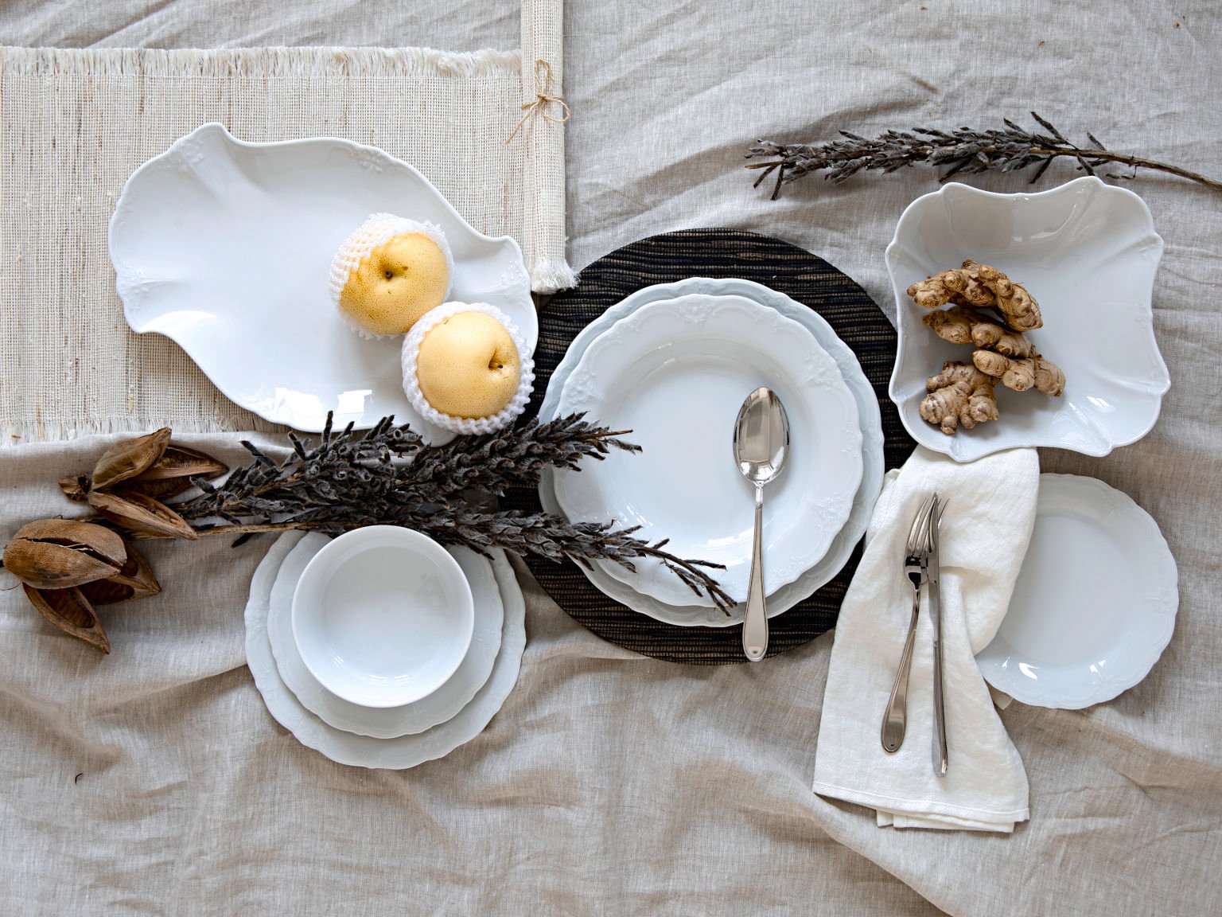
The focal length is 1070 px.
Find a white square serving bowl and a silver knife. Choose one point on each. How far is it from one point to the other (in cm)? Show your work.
White square serving bowl: at (1072, 294), depth ≈ 86.1 cm
Silver knife: at (937, 638), depth ≈ 85.0 cm
Gap in the image plane ≈ 29.8 cm
Depth gap = 86.1 - 85.0 = 1.1 cm
Distance = sqrt(gap in the image plane^2 + depth gap^2) = sqrt(29.8^2 + 1.1^2) = 29.8 cm
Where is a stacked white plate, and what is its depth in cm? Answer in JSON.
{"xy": [690, 439], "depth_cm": 87.1}
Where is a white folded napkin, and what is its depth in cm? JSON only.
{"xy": [964, 634], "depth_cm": 84.8}
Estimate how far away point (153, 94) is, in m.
0.88
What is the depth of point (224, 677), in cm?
88.4
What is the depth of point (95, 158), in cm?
88.0
